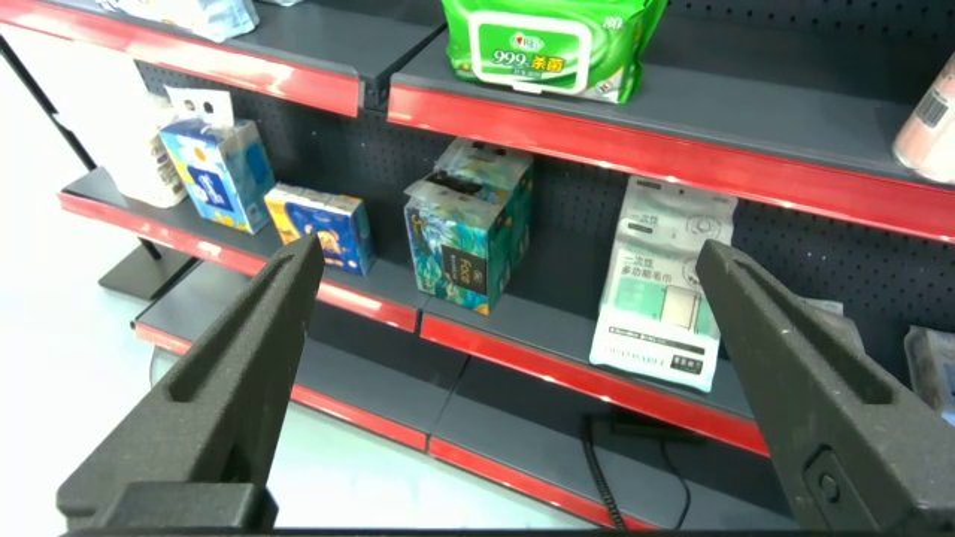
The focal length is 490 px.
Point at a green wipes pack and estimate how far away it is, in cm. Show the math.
Pixel: (534, 45)
Edges: (448, 51), (642, 51)
Size in pixels = 642 - 448 = 194 px
Physical size: about 18.1 cm
Depth = focal length * physical size / size in pixels = 490 * 18.1 / 194 = 45.7 cm
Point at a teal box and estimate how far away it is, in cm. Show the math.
Pixel: (217, 154)
Edges: (204, 123), (256, 230)
Size in pixels = sqrt((256 - 204)^2 + (230 - 123)^2) = 119 px
Physical size: about 18.8 cm
Depth = focal length * physical size / size in pixels = 490 * 18.8 / 119 = 77.4 cm
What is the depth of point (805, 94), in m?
0.484
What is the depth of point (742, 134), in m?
0.424
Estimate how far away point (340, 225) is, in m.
0.737
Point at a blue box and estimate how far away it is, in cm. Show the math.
Pixel: (306, 211)
Edges: (273, 220), (370, 238)
Size in pixels = sqrt((370 - 273)^2 + (238 - 220)^2) = 99 px
Physical size: about 15.2 cm
Depth = focal length * physical size / size in pixels = 490 * 15.2 / 99 = 75.2 cm
